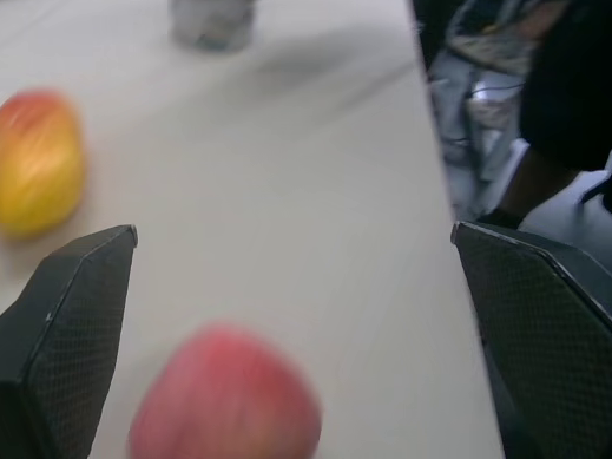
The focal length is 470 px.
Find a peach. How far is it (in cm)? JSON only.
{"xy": [225, 418], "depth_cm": 13.1}
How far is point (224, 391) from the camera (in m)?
0.136
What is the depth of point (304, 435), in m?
0.137
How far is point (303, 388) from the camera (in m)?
0.147
